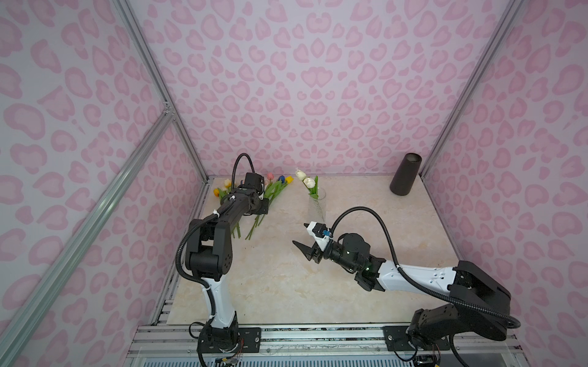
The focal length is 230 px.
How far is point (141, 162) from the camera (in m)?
0.748
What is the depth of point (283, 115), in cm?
99.8
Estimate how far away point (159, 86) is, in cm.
85.9
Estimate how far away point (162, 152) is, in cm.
91.9
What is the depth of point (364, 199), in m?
1.135
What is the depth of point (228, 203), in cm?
64.5
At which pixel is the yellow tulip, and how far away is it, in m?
(288, 180), 1.177 m
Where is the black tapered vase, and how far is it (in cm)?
(404, 178), 107.9 cm
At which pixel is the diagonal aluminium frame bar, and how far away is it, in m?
(137, 154), 0.746 m
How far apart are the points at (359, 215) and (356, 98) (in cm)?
51.4
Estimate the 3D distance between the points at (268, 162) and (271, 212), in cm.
27.7
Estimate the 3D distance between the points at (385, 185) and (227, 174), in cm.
84.9
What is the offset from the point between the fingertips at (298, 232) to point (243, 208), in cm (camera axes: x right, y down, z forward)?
-16.2, -8.3, -5.9
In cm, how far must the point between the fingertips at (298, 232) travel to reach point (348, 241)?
19.5
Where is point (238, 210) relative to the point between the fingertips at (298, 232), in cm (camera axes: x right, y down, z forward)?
-16.8, -8.0, -9.7
